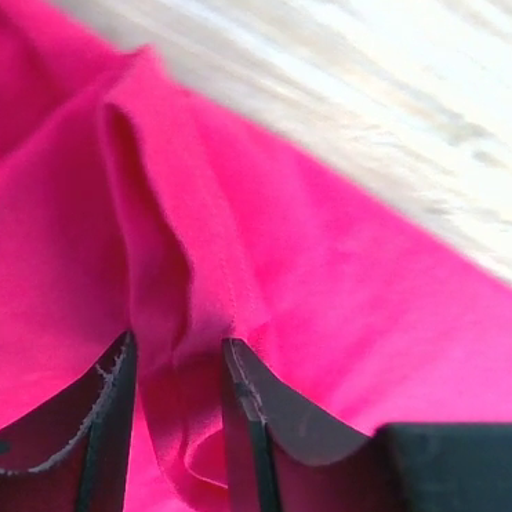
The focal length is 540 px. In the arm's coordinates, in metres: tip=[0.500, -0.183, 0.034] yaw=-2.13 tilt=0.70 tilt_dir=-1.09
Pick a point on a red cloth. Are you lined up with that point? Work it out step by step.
Red cloth: pixel (164, 265)
Going straight down, the gripper lands at: (178, 345)
Error right in the image ~ -0.003 m
Error up in the image ~ 0.023 m
Image right, in the arm's axes = (cos(yaw), sin(yaw)) = (cos(-2.13), sin(-2.13)) = (-0.531, -0.848)
Image up, in the arm's axes = (-sin(yaw), cos(yaw)) = (0.848, -0.531)
Move = error right * image right + error up * image up = -0.003 * (-0.531, -0.848) + 0.023 * (0.848, -0.531) = (0.021, -0.010) m
Goal = tip + move = (0.500, -0.183) + (0.021, -0.010) = (0.521, -0.193) m
Distance to move = sqrt(0.021**2 + (-0.010)**2) = 0.023 m
Lined up (within 0.02 m)? 0.023 >= 0.02, so no
